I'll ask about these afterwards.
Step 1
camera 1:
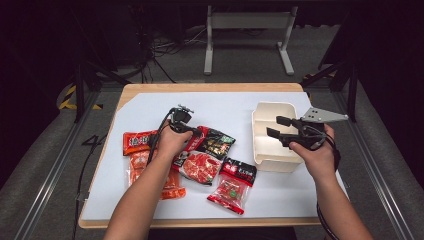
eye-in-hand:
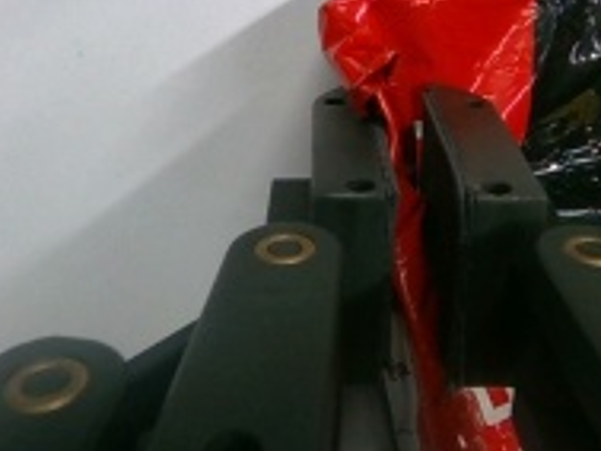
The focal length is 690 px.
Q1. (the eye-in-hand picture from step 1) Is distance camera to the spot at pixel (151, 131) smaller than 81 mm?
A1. Nope

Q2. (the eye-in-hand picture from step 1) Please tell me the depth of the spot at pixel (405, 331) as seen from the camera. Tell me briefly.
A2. Maybe 88 mm.

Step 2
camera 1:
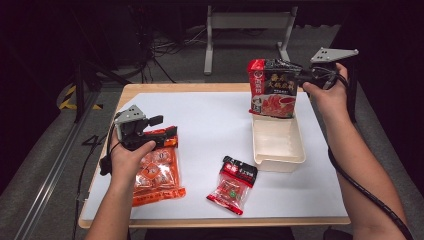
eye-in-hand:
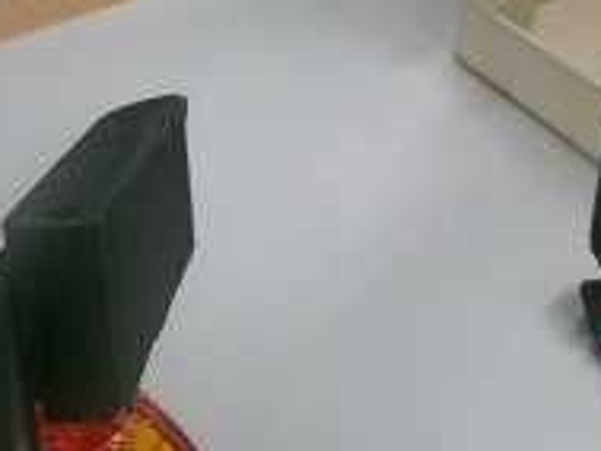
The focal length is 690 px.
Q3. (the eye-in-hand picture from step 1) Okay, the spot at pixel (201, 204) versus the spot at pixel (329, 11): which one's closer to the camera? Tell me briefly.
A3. Going with the spot at pixel (329, 11).

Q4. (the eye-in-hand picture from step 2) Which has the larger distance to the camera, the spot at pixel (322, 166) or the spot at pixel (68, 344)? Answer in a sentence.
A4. The spot at pixel (322, 166), it's more distant.

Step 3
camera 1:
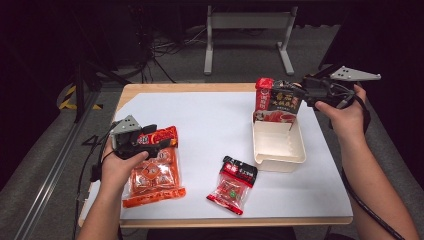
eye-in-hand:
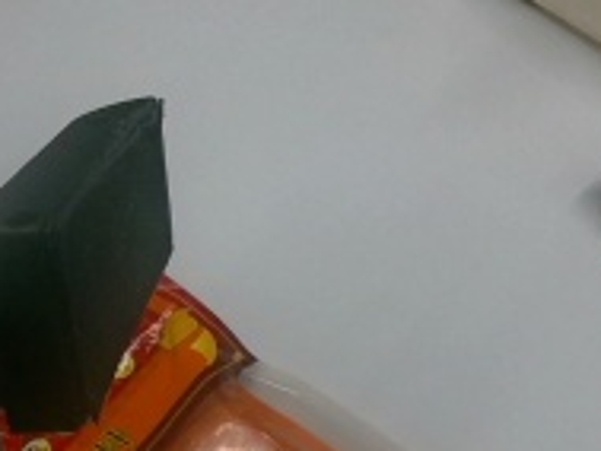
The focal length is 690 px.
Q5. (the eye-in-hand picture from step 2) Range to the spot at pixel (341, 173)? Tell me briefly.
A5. Around 357 mm.

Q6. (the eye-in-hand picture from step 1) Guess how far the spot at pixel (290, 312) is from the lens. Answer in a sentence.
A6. I'd estimate 62 mm.

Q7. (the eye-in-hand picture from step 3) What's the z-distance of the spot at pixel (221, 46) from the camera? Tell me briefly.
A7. About 354 mm.

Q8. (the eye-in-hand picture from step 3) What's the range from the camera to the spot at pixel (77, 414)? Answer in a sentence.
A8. It's 83 mm away.

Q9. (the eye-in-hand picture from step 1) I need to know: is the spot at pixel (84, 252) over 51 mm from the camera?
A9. Yep

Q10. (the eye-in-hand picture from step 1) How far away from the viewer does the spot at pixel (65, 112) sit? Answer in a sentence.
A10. I'd say 109 mm.

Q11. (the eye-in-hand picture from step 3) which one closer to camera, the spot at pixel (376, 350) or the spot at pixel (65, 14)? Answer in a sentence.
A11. The spot at pixel (376, 350) is nearer the lens.

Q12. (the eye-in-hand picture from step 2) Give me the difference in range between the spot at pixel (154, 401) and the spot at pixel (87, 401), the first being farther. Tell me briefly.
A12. 185 mm farther.

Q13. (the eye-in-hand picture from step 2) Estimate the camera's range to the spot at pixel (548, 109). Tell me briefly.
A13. Maybe 382 mm.

